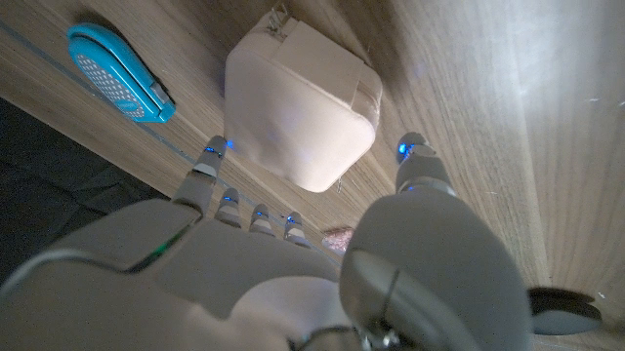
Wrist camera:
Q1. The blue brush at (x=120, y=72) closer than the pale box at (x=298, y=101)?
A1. no

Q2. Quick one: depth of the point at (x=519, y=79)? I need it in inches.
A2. 5.0 inches

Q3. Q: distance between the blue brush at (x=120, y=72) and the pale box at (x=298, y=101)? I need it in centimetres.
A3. 18.1 centimetres

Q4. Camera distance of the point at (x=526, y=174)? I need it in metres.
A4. 0.174 metres

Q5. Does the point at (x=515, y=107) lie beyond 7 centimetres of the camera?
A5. yes

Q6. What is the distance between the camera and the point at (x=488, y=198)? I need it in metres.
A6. 0.207 metres

